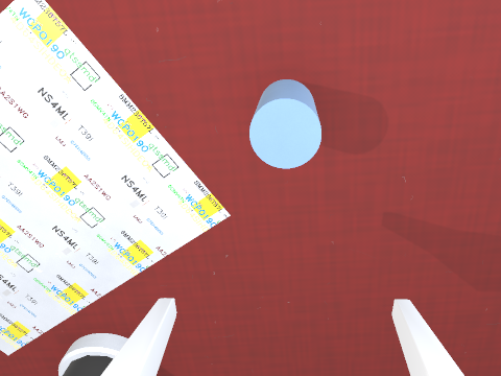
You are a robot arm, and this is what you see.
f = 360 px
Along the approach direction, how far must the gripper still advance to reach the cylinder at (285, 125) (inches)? approximately 3.5 in
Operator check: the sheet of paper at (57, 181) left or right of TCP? left
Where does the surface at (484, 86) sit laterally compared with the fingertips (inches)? right: 5.7 in
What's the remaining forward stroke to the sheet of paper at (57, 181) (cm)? approximately 16.0 cm
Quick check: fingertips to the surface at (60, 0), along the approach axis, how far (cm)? approximately 16.2 cm
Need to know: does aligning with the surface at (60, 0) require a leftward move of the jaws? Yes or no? yes
